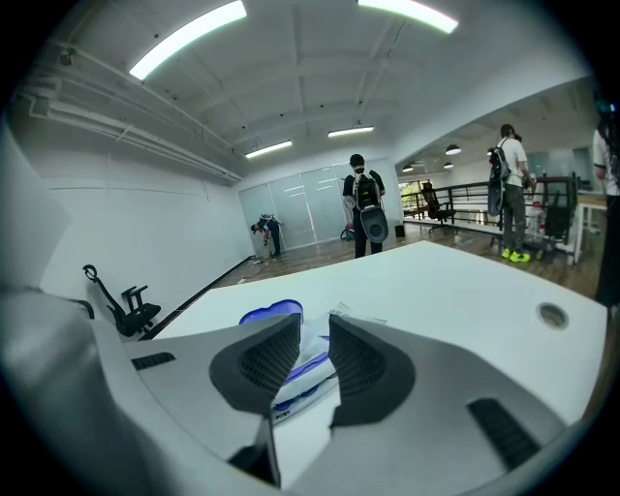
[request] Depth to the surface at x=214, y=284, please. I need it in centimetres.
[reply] 289.3cm.
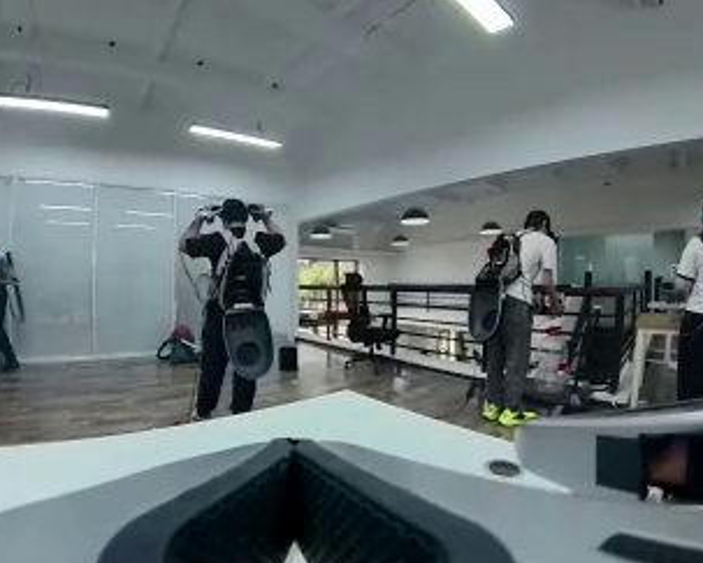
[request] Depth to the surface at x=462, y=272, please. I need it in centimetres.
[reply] 633.3cm.
